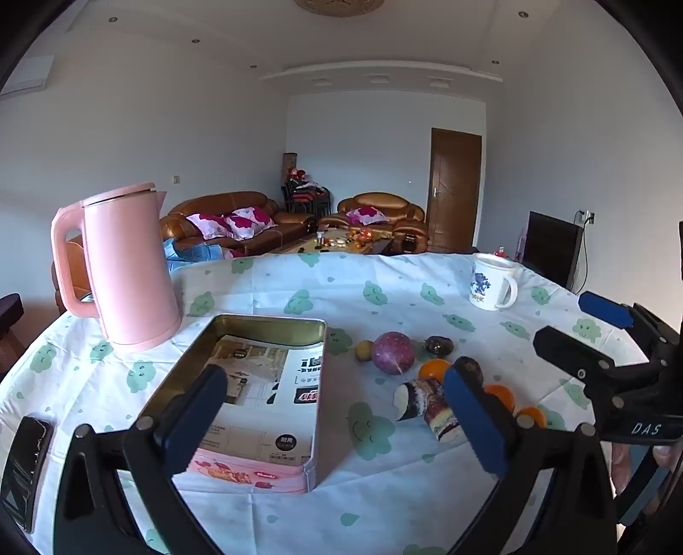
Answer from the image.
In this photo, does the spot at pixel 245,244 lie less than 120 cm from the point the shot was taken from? nope
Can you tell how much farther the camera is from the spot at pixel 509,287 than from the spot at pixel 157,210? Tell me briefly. Depth difference is 13 cm.
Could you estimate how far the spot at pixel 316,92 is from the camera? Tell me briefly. Its depth is about 374 cm.
